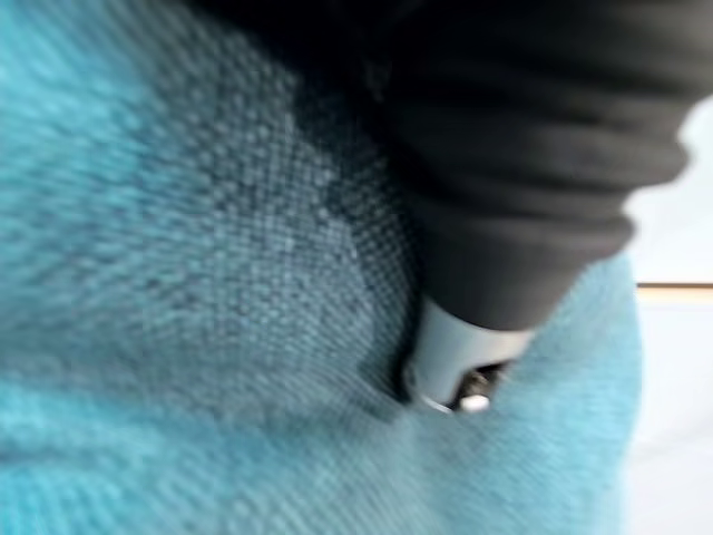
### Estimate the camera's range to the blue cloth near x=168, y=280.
56 millimeters

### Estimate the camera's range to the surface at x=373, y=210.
71 millimeters

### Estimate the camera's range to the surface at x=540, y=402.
107 millimeters

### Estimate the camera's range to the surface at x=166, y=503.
55 millimeters

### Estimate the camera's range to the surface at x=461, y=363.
72 millimeters

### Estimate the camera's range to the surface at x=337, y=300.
71 millimeters

